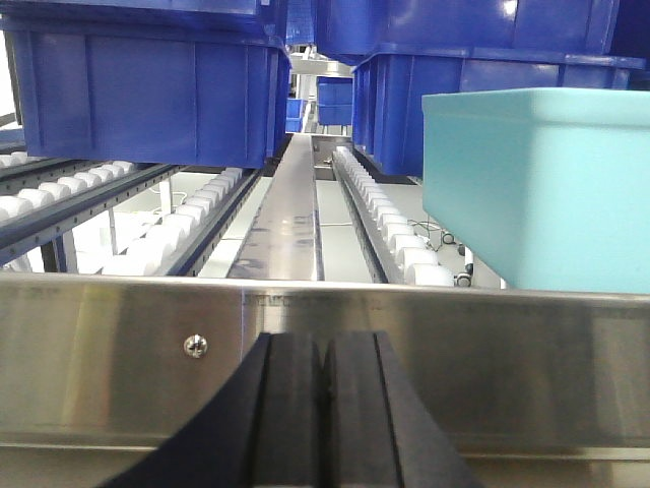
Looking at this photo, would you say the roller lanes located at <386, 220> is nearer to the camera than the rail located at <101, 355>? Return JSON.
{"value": false}
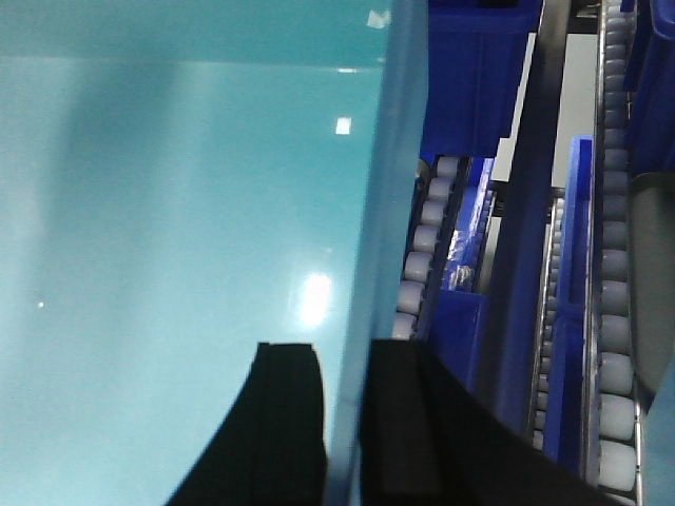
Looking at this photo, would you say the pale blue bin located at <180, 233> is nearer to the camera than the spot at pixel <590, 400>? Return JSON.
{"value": true}
